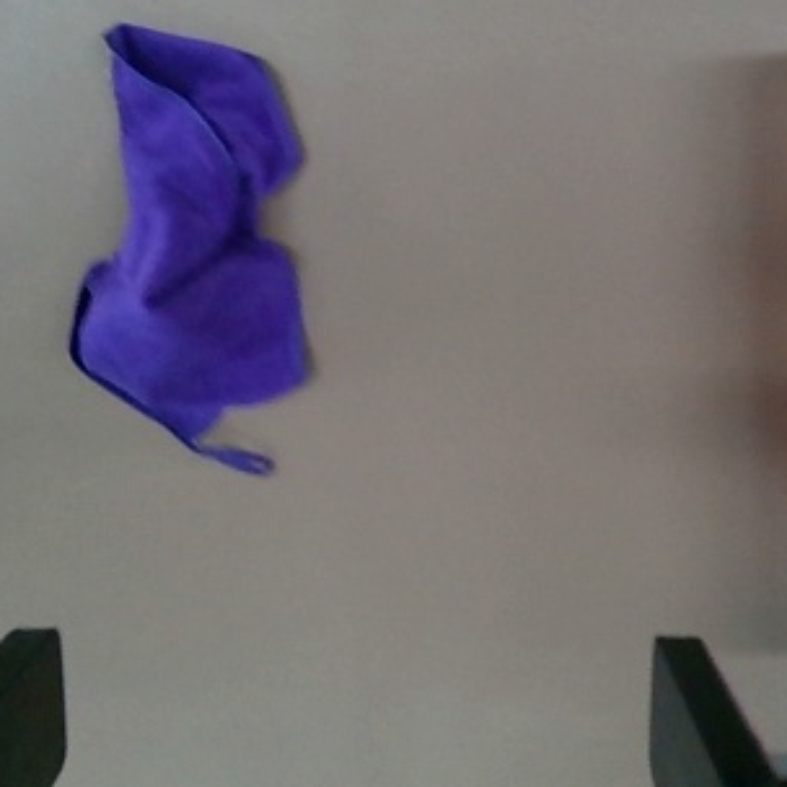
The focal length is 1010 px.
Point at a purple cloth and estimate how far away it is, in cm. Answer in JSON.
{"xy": [187, 319], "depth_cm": 47.9}
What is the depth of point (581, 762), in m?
0.599
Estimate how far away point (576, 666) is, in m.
0.583
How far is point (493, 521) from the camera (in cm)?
56.4
